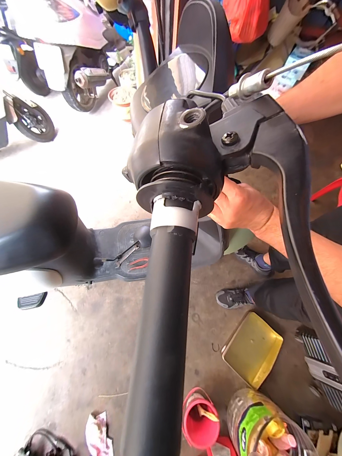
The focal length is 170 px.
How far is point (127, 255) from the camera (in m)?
0.80
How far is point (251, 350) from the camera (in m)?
0.90
